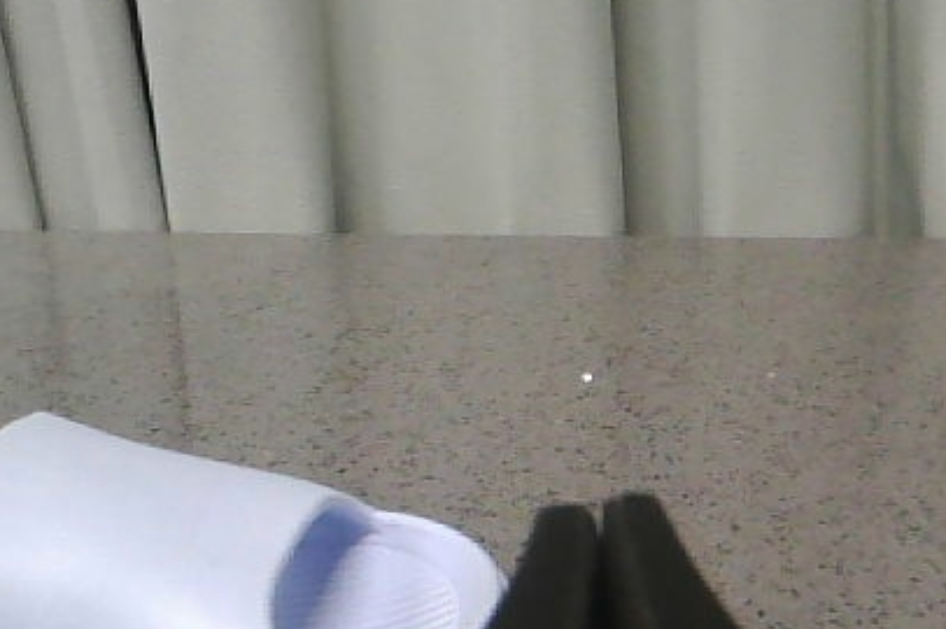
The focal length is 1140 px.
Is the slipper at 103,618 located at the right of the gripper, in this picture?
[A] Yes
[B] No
B
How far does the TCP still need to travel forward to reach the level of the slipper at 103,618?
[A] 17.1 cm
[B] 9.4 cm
B
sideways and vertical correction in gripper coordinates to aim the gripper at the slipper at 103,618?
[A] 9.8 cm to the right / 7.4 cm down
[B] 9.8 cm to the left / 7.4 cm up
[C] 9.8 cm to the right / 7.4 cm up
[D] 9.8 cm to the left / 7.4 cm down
D
